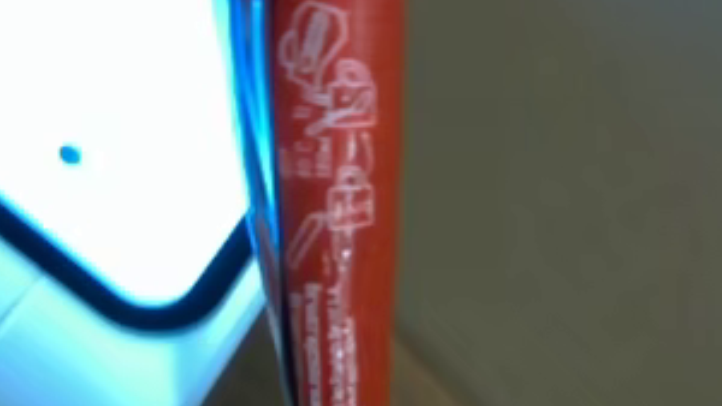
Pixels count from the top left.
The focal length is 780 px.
Please tell me the depth of the spot at pixel (530, 66) as seen from the camera. Use a full sentence. Answer: From the viewpoint of this photo, the spot at pixel (530, 66) is 229 mm away.
Please report the distance between the lens and the spot at pixel (138, 371). Use a full sentence. Answer: The camera's distance to the spot at pixel (138, 371) comes out to 126 mm.
Distance of the spot at pixel (720, 56) from the lens? Use a full sentence. Answer: From the viewpoint of this photo, the spot at pixel (720, 56) is 212 mm away.
How far off is the spot at pixel (164, 116) from whoever took this picture? Use a full sentence. Answer: The depth of the spot at pixel (164, 116) is 145 mm.
Give me the depth of the spot at pixel (595, 188). Use a full sentence. Answer: Looking through the camera, the spot at pixel (595, 188) is about 244 mm away.
Quick one: depth of the spot at pixel (302, 42)? Use a full sentence. Answer: The camera is separated from the spot at pixel (302, 42) by 77 mm.
Depth estimate for the spot at pixel (540, 114), please. Use a full sentence. Answer: The z-distance from the camera to the spot at pixel (540, 114) is 236 mm.
